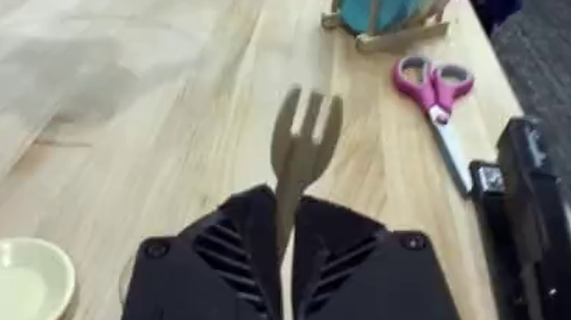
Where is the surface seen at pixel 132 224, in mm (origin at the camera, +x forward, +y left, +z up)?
(336, 101, -42)

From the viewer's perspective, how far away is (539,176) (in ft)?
1.005

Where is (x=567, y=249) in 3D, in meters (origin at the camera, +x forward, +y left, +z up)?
(0.272, -0.149, -0.047)

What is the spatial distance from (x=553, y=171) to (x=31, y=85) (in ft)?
1.385

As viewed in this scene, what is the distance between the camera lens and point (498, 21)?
178.5 centimetres

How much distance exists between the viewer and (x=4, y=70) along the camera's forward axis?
47.5cm

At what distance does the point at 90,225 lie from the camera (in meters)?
0.332

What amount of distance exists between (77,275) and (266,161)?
159 mm

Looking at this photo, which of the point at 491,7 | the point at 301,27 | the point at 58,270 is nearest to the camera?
the point at 58,270

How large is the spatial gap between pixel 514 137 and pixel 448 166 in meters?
0.071

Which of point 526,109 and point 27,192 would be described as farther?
point 526,109

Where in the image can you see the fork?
(298, 178)

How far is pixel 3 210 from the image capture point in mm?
337

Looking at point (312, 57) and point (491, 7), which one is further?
point (491, 7)

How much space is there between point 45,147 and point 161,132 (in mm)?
88

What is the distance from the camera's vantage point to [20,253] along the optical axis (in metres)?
0.301

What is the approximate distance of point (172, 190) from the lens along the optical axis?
36.2cm

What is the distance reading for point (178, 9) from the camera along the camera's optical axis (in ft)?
1.995
